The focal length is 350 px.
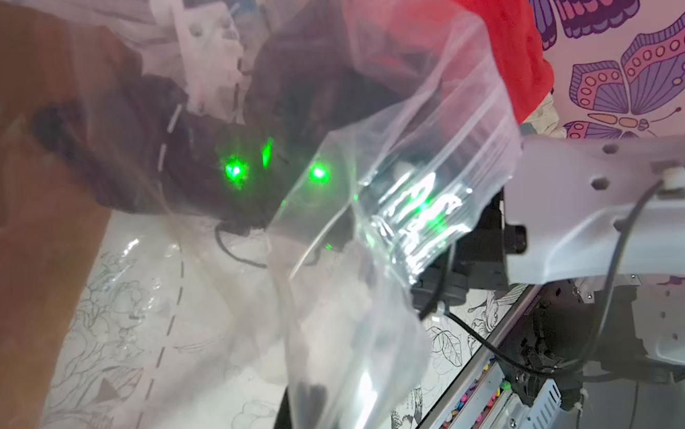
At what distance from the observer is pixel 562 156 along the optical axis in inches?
6.77

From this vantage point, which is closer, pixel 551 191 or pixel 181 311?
pixel 551 191

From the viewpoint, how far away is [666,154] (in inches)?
6.23

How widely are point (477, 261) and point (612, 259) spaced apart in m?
0.05

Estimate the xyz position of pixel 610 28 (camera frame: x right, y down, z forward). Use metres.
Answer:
(0.402, -0.264, 0.564)

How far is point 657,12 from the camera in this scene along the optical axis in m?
0.53

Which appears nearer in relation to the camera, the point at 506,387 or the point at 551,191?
the point at 551,191

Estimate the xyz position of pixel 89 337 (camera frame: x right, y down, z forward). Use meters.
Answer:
(-0.184, 0.083, 0.236)

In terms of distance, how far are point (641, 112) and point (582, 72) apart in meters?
0.10

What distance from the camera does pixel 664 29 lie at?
1.737ft

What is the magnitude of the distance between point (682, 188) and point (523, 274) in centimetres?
6.4

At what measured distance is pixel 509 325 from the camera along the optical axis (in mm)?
479

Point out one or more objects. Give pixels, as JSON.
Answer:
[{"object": "vacuum bag", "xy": [364, 322]}]

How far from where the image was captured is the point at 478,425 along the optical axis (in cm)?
42.1

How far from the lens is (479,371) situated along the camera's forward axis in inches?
17.20

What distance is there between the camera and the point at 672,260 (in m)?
0.16

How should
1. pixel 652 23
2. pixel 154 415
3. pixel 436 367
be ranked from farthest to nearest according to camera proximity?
pixel 652 23 > pixel 436 367 > pixel 154 415

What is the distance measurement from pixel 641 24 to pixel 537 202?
564mm
